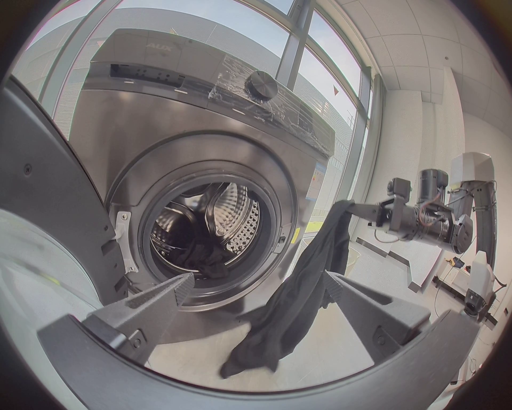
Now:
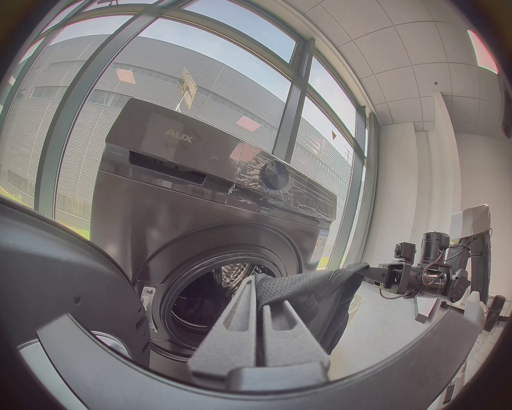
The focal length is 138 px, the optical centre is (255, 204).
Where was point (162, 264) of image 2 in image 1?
[137, 179]
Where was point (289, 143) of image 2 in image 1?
hidden
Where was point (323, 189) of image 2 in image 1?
[319, 118]
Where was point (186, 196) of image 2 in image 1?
[163, 99]
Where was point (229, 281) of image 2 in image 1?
[223, 229]
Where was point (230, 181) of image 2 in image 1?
[210, 83]
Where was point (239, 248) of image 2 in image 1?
[224, 165]
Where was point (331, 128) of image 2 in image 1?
[333, 83]
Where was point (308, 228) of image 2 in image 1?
[303, 155]
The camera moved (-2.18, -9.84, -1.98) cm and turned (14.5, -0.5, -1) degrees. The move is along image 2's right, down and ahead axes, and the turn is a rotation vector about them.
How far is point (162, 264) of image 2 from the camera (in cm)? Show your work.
In image 1: (137, 179)
Lens distortion: too large to triangulate
Estimated depth ≈ 19.7 cm
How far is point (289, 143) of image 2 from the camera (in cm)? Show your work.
In image 1: hidden, so can't triangulate
Estimated depth ≈ 95.6 cm
